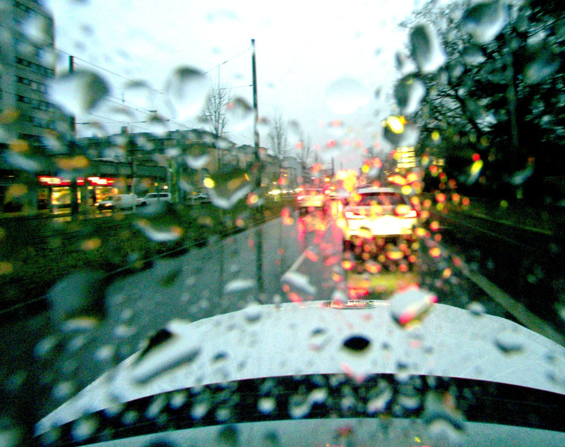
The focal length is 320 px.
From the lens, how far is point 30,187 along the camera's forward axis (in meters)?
43.0

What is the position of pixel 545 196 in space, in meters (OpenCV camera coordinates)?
(8.02, -0.71, 8.39)

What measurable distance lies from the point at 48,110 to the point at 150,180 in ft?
59.0

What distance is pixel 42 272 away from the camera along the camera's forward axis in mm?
6885

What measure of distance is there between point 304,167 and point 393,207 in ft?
88.6

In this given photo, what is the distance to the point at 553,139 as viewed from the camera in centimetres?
867

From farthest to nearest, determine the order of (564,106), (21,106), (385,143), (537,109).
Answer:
(21,106)
(385,143)
(537,109)
(564,106)

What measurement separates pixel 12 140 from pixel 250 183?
1247 inches

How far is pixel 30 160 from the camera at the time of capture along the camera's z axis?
40832 mm

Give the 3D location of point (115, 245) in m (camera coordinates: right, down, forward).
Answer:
(-4.40, 0.50, 9.96)

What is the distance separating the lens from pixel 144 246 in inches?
350

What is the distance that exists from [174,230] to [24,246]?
389 cm

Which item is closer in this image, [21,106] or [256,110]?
[256,110]

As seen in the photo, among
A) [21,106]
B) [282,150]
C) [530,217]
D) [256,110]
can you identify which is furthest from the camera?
[21,106]

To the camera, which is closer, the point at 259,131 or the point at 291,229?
the point at 291,229

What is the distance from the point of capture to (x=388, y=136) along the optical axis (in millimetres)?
32056

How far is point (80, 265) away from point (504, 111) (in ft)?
47.2

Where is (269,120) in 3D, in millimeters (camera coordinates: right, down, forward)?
(-865, -7595, 23683)

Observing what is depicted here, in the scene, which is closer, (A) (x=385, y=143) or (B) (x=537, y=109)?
(B) (x=537, y=109)

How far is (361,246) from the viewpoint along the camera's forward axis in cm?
705

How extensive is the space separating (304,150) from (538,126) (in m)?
24.6

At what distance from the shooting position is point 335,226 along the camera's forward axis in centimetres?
716

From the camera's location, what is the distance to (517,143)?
364 inches
